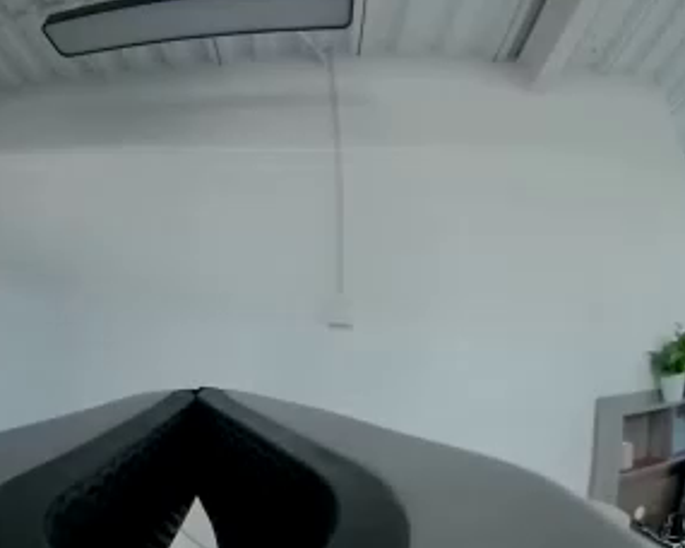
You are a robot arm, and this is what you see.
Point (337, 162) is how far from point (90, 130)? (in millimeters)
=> 1274
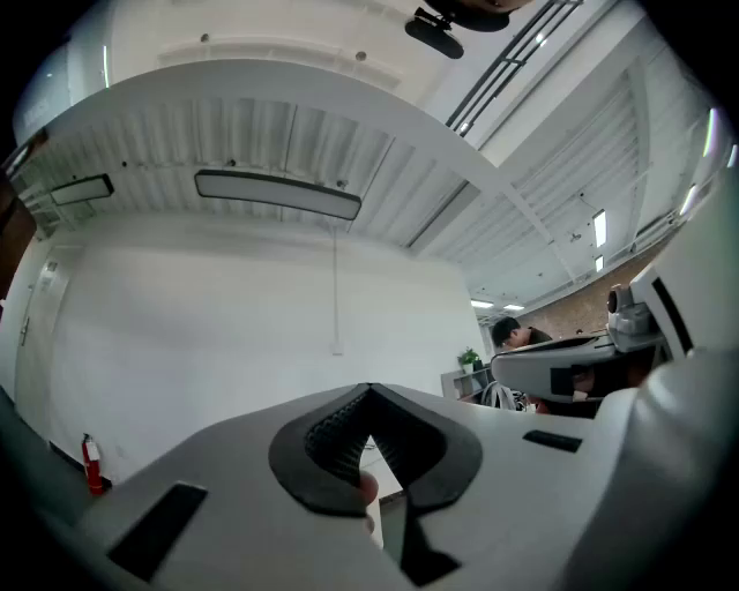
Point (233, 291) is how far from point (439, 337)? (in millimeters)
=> 1990
